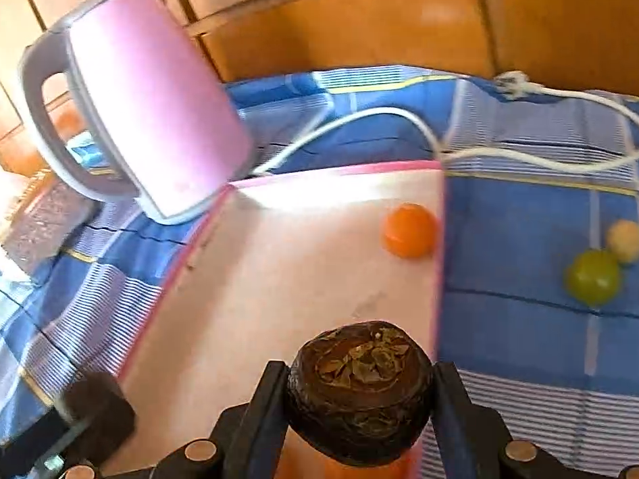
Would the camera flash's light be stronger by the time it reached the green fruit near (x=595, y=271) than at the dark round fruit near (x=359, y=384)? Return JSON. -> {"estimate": "no"}
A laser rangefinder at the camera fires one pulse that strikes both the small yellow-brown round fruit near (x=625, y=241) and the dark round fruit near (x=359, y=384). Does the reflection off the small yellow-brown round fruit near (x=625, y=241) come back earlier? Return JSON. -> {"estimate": "no"}
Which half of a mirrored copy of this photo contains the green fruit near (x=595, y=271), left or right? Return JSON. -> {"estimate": "left"}
